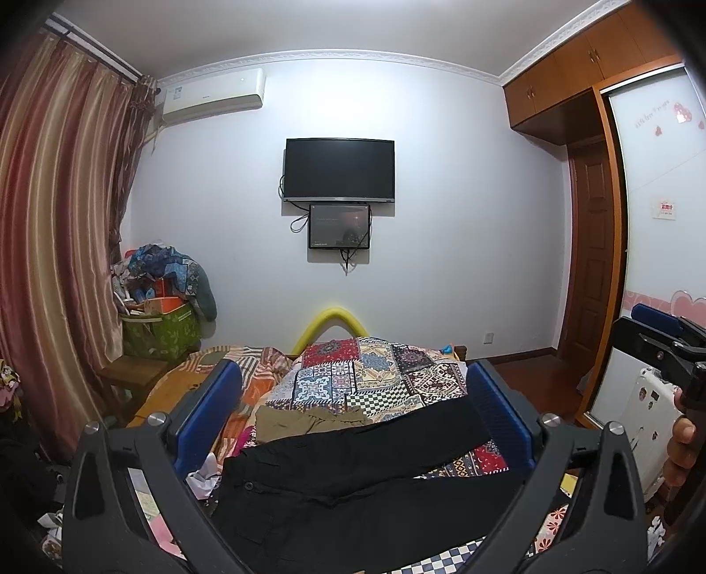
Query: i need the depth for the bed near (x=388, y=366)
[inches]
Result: It's about 39.3 in away.
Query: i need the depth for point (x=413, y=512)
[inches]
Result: It's about 13.7 in away.
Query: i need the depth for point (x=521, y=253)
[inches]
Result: It's about 75.1 in away.
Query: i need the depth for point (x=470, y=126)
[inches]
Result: It's about 67.1 in away.
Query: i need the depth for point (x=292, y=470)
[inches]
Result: It's about 17.8 in away.
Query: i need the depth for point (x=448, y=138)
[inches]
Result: It's about 67.3 in away.
